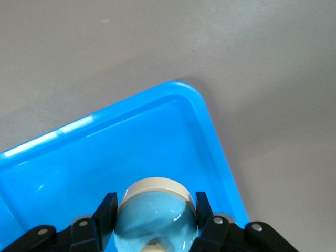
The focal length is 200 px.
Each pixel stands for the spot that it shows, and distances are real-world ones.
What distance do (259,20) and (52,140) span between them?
0.28 metres

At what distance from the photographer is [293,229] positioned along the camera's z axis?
0.986 ft

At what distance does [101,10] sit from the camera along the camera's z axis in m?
0.24

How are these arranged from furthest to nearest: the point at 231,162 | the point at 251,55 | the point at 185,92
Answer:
1. the point at 231,162
2. the point at 251,55
3. the point at 185,92

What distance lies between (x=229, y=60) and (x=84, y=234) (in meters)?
0.23

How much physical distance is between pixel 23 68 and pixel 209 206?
26.9 cm

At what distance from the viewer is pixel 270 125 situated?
10.43 inches

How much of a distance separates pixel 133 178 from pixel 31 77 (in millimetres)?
184

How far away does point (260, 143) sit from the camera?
10.64 inches

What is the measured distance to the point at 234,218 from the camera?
264mm

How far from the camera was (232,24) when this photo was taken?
238 millimetres

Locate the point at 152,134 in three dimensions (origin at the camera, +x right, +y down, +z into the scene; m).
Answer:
(-0.021, 0.010, 0.263)

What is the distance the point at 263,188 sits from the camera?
28.5 centimetres

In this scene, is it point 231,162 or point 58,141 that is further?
point 231,162

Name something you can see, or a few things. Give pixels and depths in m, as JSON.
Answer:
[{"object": "blue bell", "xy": [154, 223], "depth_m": 0.122}]

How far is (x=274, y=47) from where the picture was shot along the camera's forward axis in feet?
0.80

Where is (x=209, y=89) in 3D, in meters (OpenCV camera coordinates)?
(0.050, -0.046, 0.255)

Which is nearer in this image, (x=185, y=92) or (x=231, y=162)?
(x=185, y=92)
